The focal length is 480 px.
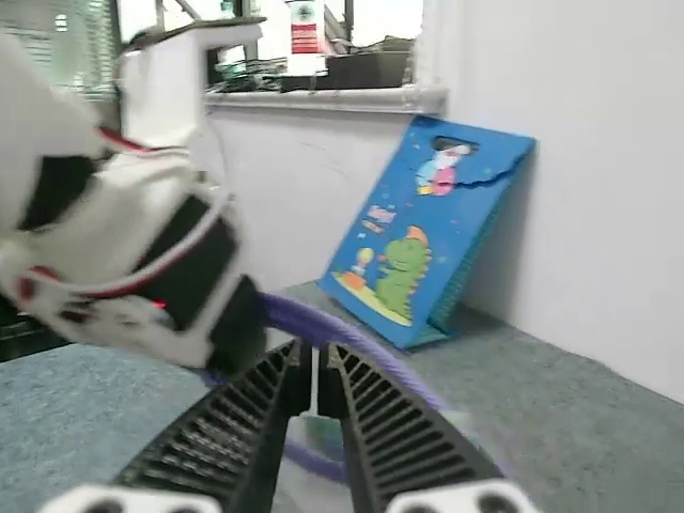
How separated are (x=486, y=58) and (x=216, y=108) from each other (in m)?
0.894

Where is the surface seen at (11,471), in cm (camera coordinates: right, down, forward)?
(-26.8, 16.8, 37.4)

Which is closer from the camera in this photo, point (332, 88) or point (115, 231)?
point (115, 231)

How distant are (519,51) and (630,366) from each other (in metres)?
0.345

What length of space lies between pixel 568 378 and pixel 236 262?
1.395ft

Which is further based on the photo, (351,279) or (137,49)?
(351,279)

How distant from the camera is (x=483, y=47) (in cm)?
56.0

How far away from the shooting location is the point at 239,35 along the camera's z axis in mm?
167

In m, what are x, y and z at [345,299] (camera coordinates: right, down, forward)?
(-0.009, 0.054, 0.611)

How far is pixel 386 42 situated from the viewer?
0.774 meters

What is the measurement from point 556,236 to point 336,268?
27.7 cm

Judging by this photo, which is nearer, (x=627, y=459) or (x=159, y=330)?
(x=159, y=330)

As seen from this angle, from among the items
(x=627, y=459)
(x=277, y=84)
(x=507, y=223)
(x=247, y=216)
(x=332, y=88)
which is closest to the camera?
(x=627, y=459)

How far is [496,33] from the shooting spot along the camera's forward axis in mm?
543

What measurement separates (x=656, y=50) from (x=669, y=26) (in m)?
0.021

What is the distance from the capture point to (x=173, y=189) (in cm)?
13.1

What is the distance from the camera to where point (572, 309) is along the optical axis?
51.7 cm

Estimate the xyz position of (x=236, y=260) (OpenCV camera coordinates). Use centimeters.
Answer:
(-3.7, 0.1, 15.2)

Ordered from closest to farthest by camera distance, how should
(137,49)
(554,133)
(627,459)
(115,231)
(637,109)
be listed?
(115,231)
(137,49)
(627,459)
(637,109)
(554,133)

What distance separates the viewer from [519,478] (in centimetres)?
36.2

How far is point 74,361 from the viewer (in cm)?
52.4

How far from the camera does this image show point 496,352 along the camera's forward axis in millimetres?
524

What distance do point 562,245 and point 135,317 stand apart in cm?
48.1
